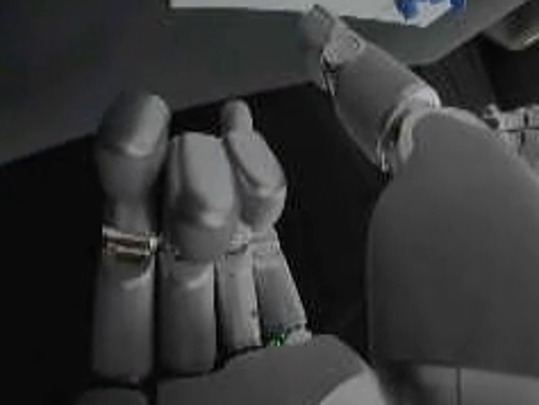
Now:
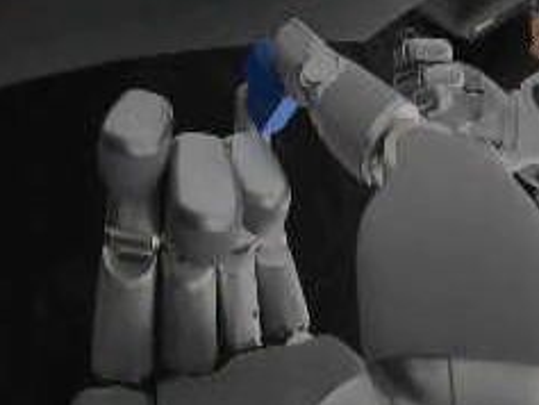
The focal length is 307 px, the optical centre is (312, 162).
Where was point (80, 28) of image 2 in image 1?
[251, 65]
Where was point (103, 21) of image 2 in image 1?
[269, 60]
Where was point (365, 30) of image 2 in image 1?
[438, 54]
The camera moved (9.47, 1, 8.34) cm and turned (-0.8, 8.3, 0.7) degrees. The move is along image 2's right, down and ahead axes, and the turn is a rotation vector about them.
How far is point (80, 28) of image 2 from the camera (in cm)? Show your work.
In image 1: (251, 65)
Lens distortion: too large to triangulate
Depth ~ 21.4 cm
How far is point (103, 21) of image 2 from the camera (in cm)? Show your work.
In image 1: (269, 60)
Lens distortion: too large to triangulate
Depth ~ 22.8 cm
